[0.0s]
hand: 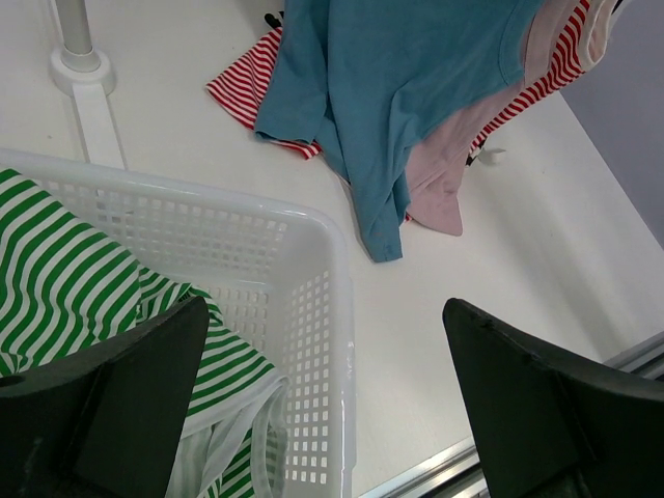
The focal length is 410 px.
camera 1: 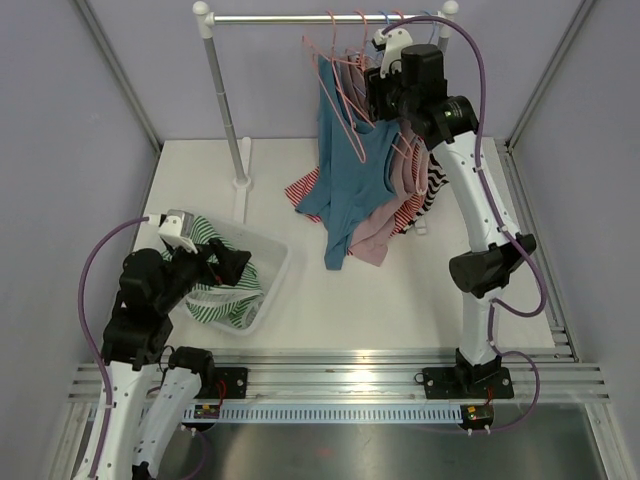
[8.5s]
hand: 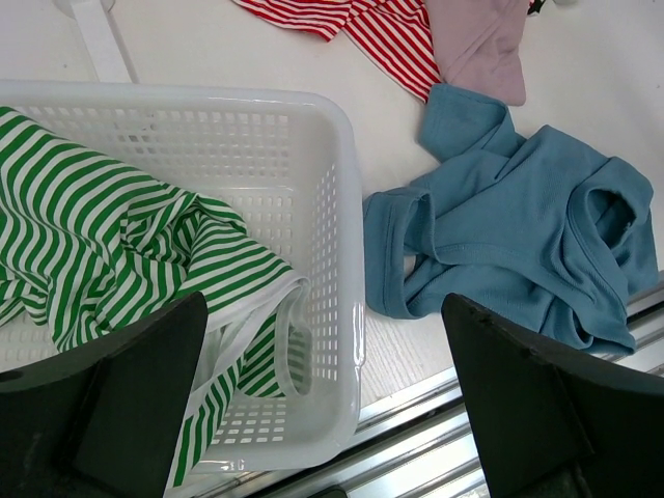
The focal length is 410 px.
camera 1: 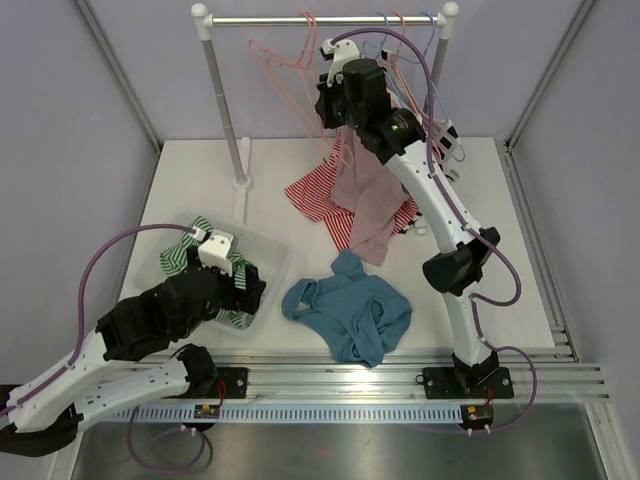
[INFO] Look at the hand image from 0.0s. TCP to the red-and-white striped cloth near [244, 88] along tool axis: 0.408m
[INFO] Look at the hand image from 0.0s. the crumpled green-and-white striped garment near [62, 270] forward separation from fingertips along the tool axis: 0.081m
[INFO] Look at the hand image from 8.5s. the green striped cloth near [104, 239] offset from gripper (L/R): left by 0.141m
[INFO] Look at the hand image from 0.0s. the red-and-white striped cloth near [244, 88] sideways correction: left by 0.114m
